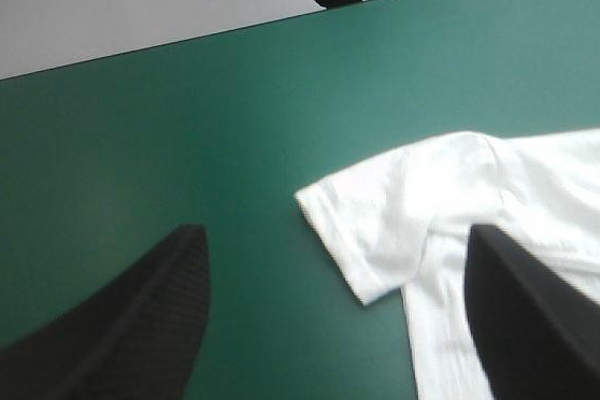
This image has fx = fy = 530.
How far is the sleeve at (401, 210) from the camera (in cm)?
40.2
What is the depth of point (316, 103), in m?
0.46
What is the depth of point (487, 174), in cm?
40.4
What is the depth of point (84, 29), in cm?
172.5
